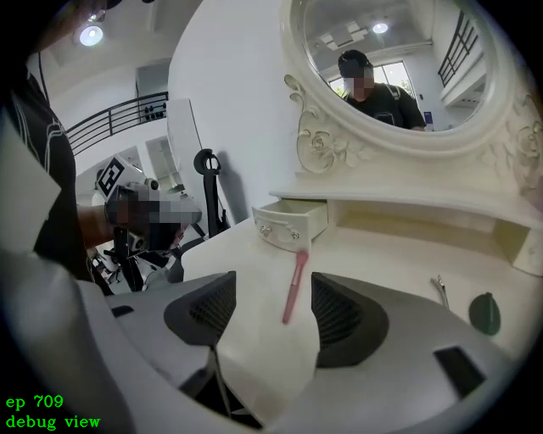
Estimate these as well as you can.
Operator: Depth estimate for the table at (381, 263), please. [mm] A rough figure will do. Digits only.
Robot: 155
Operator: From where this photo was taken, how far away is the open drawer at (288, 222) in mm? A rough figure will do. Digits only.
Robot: 222
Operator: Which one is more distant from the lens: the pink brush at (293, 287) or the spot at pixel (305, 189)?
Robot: spot at pixel (305, 189)
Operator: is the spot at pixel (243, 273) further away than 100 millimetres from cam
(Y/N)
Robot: Y
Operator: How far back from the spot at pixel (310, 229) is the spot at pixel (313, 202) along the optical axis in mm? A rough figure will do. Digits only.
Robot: 89
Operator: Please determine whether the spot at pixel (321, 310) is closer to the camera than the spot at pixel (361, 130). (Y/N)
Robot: Y
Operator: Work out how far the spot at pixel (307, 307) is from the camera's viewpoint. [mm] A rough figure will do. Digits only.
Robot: 135
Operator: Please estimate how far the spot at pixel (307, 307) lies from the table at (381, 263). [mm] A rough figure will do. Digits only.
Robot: 131
